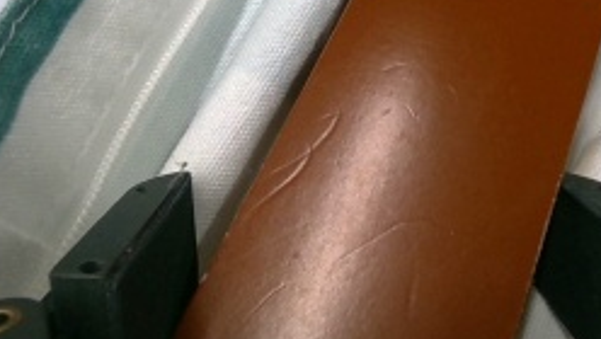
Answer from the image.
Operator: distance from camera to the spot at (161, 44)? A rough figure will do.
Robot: 0.11 m
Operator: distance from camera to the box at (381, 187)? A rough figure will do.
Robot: 0.09 m
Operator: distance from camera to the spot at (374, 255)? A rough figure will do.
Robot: 0.09 m
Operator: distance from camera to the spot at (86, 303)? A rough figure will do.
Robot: 0.06 m
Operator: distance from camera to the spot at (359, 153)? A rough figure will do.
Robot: 0.09 m
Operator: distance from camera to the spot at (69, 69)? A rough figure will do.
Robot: 0.10 m
